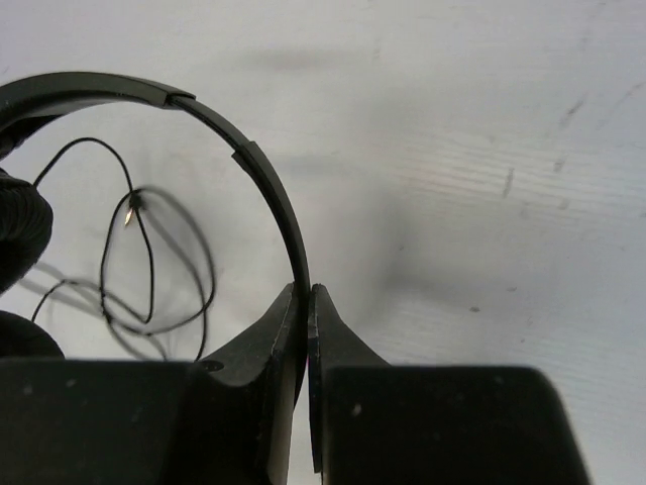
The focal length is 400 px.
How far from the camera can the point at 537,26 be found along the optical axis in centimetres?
20.2

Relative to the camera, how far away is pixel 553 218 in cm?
20.4

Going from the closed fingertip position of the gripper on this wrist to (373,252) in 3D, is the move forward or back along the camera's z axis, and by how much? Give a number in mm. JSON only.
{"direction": "forward", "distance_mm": 93}

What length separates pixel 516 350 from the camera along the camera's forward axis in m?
0.21

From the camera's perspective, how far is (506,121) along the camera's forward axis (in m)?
0.21

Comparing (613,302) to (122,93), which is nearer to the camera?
(122,93)

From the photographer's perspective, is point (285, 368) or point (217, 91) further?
point (217, 91)

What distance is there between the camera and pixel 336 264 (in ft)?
0.83

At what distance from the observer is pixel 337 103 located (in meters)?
0.24

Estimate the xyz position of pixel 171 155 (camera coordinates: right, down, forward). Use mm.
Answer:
(-115, -71, 298)

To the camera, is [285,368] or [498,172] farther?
[498,172]

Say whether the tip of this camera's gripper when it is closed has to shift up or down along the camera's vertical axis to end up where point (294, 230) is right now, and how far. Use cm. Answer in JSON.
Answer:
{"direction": "up", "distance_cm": 2.2}

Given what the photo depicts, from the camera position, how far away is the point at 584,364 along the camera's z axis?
8.00 inches

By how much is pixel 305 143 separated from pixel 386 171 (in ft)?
0.19

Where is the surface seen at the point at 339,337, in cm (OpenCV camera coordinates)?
(0.4, 2.1, 9.2)

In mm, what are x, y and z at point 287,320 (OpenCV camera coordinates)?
(-10, 19, 104)

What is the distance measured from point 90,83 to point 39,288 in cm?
33.6

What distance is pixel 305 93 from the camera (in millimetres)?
253

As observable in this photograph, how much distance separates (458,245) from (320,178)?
0.09m

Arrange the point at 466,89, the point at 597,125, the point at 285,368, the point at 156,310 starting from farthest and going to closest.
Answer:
the point at 156,310 > the point at 466,89 > the point at 597,125 > the point at 285,368

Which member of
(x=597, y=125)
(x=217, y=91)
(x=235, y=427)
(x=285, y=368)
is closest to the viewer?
(x=235, y=427)

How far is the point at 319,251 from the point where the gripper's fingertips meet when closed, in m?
0.11

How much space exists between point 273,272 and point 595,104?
0.21 metres

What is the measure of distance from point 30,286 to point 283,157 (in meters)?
0.29

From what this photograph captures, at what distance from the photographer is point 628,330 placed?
7.68 inches

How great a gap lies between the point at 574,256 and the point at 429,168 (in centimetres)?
8.9

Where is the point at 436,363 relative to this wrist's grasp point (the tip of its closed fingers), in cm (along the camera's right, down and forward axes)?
(7.3, 5.1, 8.3)
